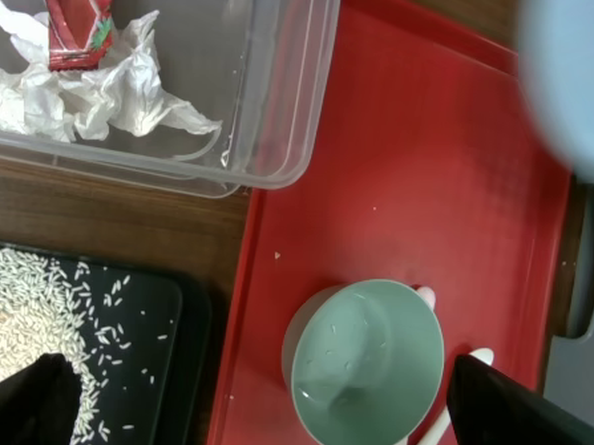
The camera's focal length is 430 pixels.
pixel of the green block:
Not in view
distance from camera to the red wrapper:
20.6 cm
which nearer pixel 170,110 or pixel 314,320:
Pixel 170,110
